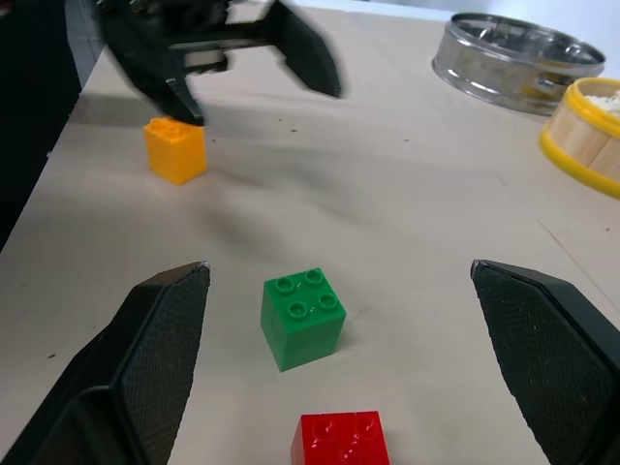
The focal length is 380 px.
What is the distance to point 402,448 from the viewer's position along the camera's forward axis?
161 mm

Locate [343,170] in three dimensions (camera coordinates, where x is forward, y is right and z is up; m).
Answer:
(0.309, 0.031, 0.049)

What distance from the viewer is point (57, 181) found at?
0.257m

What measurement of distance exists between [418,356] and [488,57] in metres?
0.399

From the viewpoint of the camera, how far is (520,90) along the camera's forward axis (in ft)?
1.466

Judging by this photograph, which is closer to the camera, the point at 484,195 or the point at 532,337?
the point at 532,337

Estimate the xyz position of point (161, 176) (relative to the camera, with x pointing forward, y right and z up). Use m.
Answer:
(0.272, -0.102, 0.039)

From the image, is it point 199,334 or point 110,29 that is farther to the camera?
point 110,29

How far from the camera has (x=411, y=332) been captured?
0.208 meters

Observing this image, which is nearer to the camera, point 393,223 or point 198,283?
point 198,283

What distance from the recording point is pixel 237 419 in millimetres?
166

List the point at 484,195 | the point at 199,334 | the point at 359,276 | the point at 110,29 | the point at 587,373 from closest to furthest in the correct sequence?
the point at 587,373, the point at 199,334, the point at 110,29, the point at 359,276, the point at 484,195

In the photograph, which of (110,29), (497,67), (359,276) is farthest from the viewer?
(497,67)

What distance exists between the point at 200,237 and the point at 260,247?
37mm

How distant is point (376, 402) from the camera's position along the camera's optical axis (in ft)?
0.582

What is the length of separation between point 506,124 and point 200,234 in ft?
1.219

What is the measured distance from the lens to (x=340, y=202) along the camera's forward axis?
0.278 m

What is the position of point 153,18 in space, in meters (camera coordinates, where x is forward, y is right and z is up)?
(0.193, -0.077, 0.108)

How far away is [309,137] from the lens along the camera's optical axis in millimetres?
335

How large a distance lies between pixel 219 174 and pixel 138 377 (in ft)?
0.757

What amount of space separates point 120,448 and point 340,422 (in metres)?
0.089

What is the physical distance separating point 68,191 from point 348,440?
0.764 feet

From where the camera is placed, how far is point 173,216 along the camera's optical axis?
0.246 m
